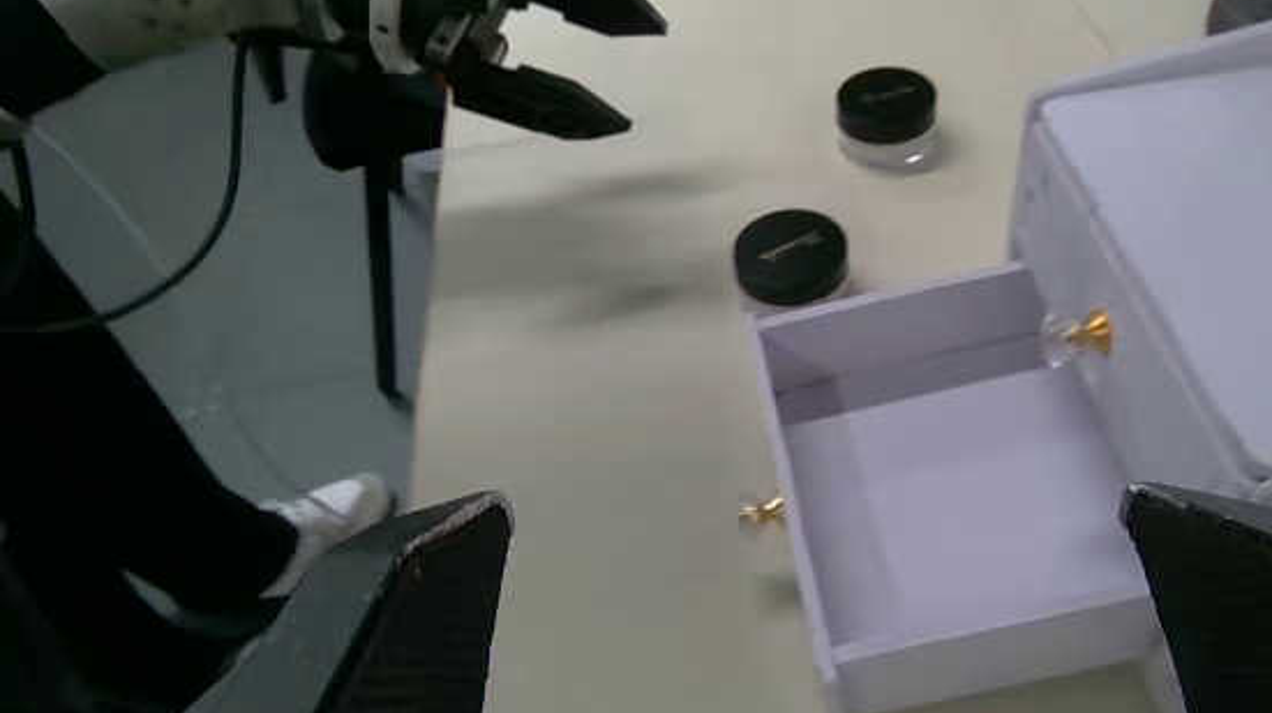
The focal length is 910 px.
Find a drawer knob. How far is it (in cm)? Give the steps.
Location: (1070, 340)
Edge pixels: (1041, 343), (1111, 327)
Span in pixels = sqrt((1111 - 1041)**2 + (343 - 327)**2) = 72 px
Actual span ~ 2.1 cm
Depth = focal length * actual span / span in pixels = 910 * 2.1 / 72 = 26.5 cm
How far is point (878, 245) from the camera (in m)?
0.44
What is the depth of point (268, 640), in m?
0.07
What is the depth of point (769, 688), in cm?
31.2
